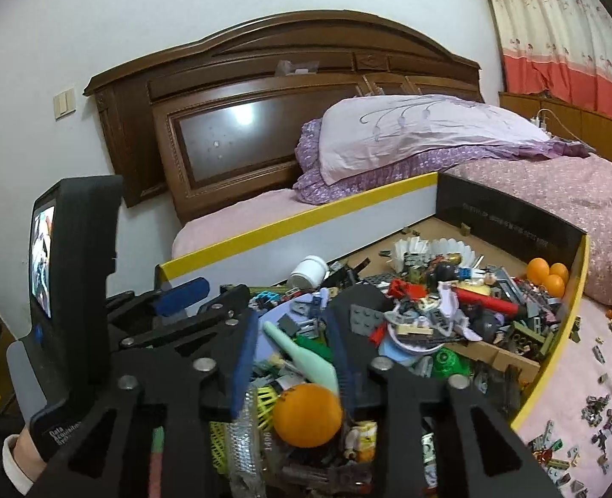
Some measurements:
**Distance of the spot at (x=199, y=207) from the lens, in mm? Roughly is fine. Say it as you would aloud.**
Six hundred forty millimetres.

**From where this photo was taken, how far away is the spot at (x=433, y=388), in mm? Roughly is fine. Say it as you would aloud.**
Sixty-eight millimetres.

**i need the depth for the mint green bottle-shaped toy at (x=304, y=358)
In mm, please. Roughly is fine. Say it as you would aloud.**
One hundred sixty millimetres.

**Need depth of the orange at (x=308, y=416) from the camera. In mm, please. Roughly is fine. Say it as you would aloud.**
One hundred fifteen millimetres.

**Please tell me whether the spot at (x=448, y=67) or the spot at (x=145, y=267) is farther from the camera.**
The spot at (x=448, y=67).

